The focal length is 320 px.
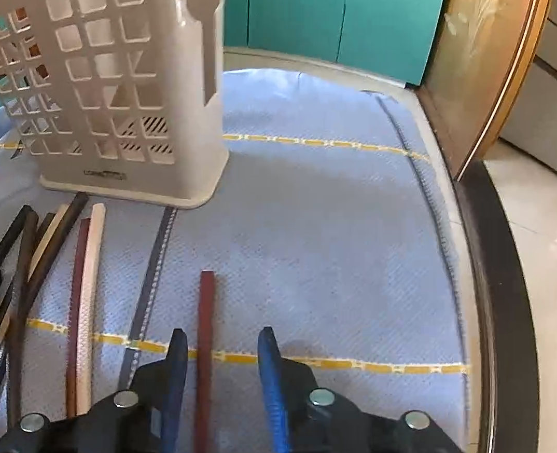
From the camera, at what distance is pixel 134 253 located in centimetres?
15.5

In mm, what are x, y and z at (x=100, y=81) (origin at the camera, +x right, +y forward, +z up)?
(-80, 124, 72)

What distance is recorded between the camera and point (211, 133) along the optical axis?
17.6 centimetres

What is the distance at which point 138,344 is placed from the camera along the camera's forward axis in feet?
0.412

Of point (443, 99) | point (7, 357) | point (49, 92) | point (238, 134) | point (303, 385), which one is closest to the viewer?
point (303, 385)

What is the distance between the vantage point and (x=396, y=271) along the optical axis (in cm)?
16.6

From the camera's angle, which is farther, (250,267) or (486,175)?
(486,175)

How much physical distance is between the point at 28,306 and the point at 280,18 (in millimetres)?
1488

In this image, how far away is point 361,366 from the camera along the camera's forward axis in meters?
0.132

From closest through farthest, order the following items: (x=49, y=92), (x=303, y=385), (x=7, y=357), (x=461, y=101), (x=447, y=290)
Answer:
(x=303, y=385) < (x=7, y=357) < (x=49, y=92) < (x=447, y=290) < (x=461, y=101)

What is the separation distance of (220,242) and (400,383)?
116mm

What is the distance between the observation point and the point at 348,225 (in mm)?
183

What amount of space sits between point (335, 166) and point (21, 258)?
0.678ft

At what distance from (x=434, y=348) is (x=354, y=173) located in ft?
0.405

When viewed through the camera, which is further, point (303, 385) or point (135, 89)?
point (135, 89)

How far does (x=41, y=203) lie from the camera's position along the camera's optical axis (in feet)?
0.553

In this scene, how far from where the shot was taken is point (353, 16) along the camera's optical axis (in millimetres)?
1163

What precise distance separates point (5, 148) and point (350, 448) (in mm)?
315

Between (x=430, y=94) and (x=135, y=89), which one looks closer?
(x=135, y=89)

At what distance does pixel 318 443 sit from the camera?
6.3cm

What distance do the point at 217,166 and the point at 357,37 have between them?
139.4 cm

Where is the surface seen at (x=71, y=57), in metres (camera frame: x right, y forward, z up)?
(-0.093, 0.113, 0.084)

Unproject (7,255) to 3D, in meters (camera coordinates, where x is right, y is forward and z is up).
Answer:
(-0.163, 0.142, -0.014)
